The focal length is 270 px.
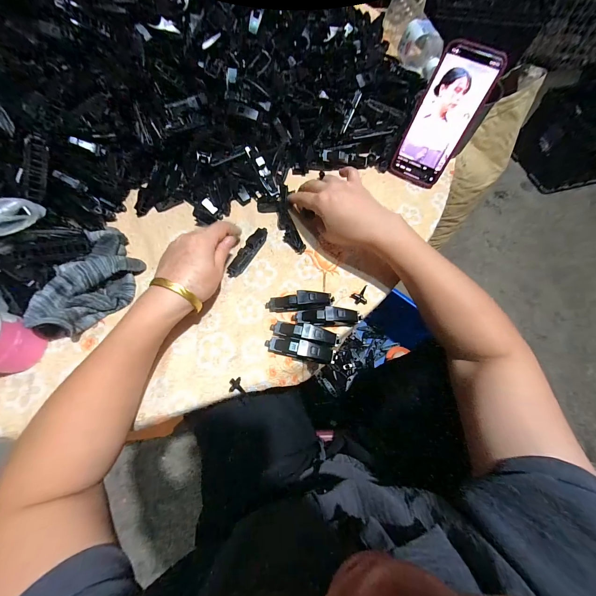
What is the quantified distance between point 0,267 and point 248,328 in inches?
11.15

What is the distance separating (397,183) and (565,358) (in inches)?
52.85

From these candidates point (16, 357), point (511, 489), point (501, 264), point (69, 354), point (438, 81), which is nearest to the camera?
point (511, 489)

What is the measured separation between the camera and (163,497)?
0.88 metres

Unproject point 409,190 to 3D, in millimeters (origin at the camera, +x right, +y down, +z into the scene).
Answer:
(171, -166, 409)

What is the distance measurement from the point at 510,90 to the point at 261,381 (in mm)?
942

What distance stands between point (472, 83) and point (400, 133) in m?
0.10

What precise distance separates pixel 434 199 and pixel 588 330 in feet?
4.34

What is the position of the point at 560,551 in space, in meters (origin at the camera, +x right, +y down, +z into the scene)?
(0.168, 0.162, 0.169)

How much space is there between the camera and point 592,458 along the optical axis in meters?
1.06

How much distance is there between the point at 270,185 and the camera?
0.38m

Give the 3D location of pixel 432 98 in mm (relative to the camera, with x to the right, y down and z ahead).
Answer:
(182, -271, 361)

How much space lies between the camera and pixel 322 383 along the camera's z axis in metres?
0.98

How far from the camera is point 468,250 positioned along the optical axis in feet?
3.99

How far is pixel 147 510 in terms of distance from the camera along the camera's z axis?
85.9 cm

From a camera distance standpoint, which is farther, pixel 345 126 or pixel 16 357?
pixel 345 126

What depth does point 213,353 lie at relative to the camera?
1.008 feet

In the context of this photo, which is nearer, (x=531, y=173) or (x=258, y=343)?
(x=258, y=343)

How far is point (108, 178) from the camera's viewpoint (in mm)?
353

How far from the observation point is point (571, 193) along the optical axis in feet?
3.77

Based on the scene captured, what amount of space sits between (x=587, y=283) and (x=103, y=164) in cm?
178.5

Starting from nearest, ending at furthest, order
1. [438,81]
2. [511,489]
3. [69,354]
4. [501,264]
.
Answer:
[511,489]
[69,354]
[438,81]
[501,264]

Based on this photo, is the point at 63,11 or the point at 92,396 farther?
the point at 63,11
